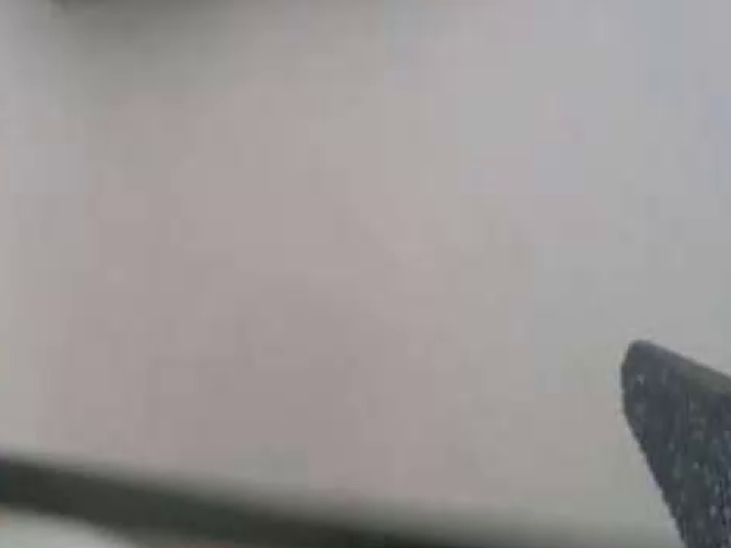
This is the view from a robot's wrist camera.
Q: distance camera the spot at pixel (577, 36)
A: 0.427 metres
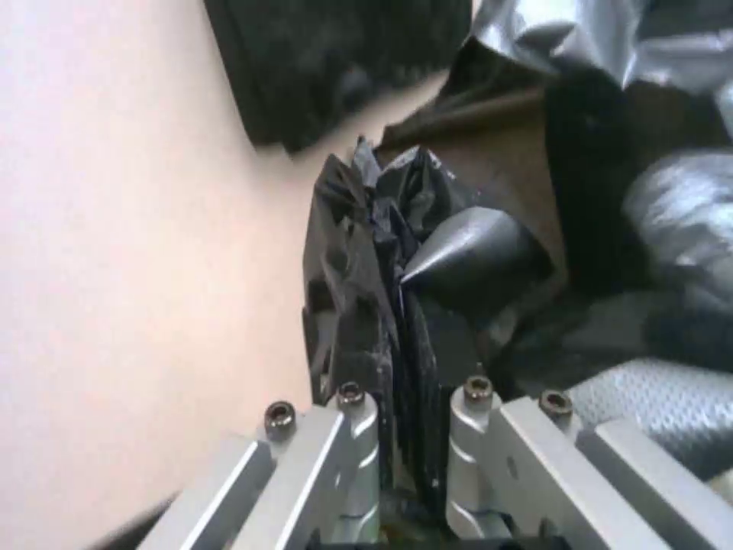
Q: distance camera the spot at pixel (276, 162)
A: 0.452 metres
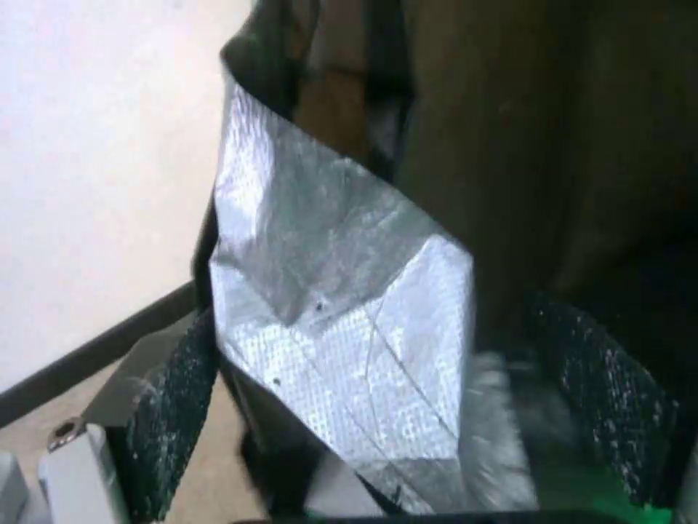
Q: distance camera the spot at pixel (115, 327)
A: 0.625 metres
